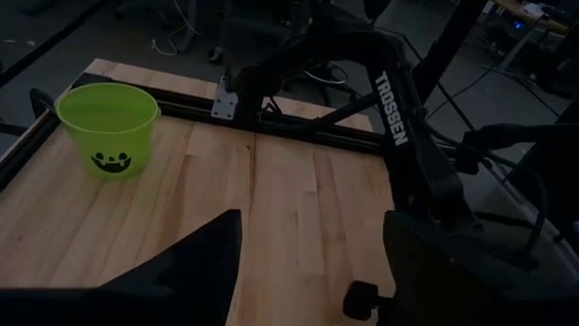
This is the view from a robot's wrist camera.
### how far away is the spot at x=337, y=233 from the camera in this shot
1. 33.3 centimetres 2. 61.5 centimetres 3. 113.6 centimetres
2. 61.5 centimetres

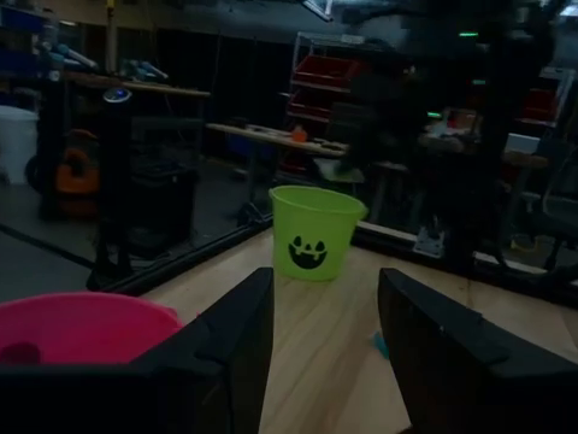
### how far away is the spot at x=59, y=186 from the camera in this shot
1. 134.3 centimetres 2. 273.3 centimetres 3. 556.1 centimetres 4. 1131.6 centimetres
2. 273.3 centimetres

